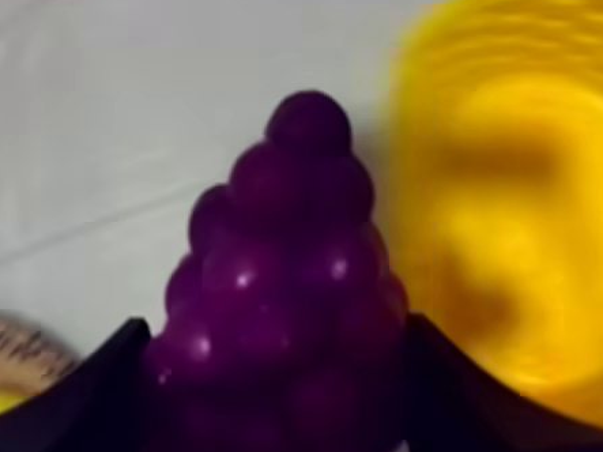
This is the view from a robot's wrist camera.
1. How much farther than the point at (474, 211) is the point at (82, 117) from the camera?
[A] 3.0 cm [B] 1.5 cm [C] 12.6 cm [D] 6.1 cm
D
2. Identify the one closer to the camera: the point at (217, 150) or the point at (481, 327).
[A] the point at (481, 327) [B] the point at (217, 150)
A
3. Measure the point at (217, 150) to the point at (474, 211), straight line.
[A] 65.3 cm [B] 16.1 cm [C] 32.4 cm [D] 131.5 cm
B
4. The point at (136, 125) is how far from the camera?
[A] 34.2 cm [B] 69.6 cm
A
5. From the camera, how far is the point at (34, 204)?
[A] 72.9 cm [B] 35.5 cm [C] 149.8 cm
B
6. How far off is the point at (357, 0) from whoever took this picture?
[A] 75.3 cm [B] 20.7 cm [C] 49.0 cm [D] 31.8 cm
D
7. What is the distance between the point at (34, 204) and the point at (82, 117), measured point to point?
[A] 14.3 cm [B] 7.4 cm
B
